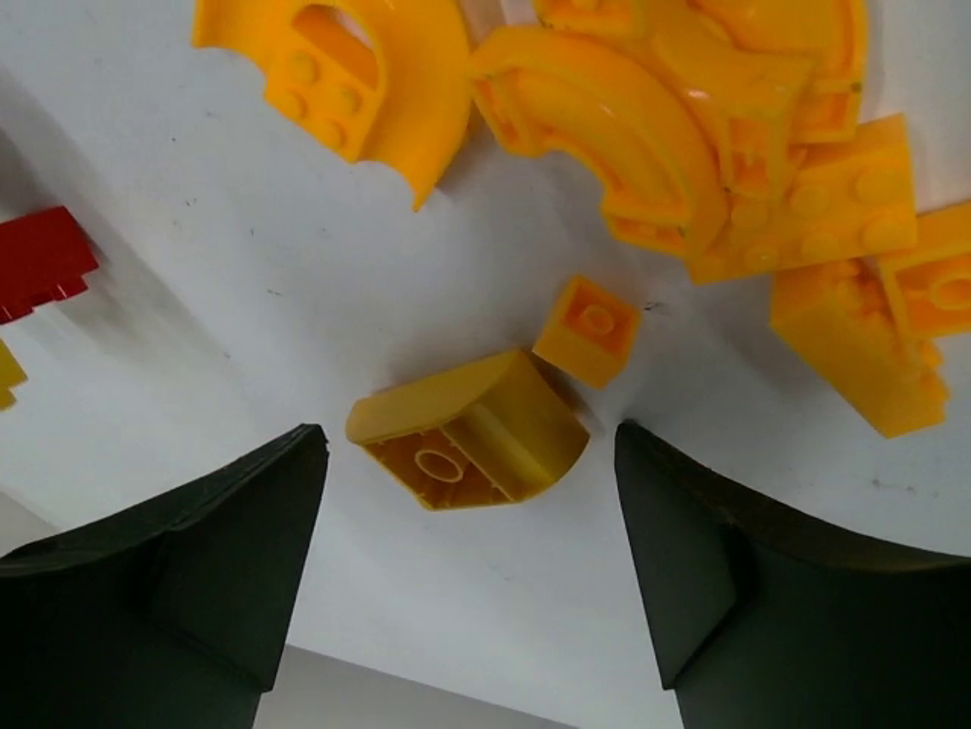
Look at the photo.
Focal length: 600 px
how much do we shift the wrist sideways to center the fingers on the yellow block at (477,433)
right 3 mm

